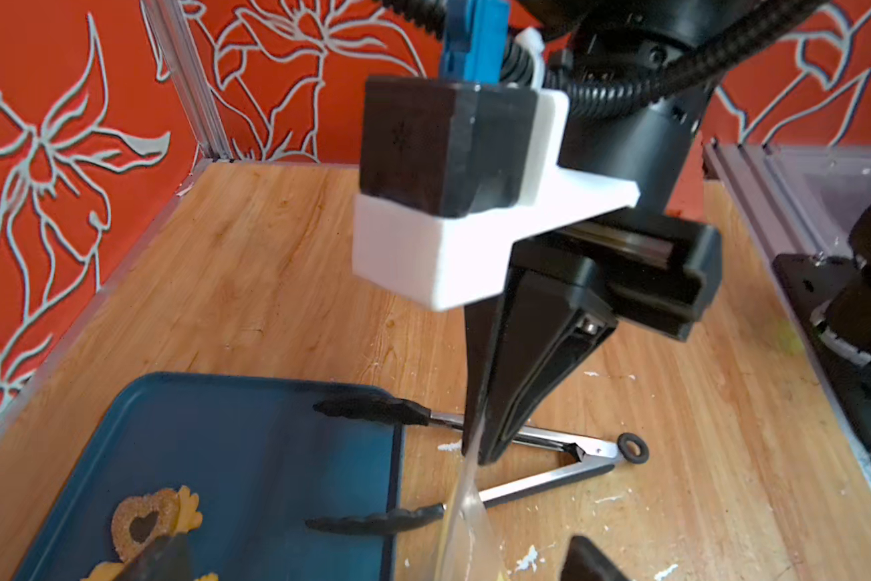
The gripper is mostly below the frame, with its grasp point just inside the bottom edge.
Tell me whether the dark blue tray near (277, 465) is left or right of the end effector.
left
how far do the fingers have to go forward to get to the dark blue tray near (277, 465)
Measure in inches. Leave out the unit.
8.3
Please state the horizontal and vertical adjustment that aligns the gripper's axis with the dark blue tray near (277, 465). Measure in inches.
left: 3.2 / down: 7.4
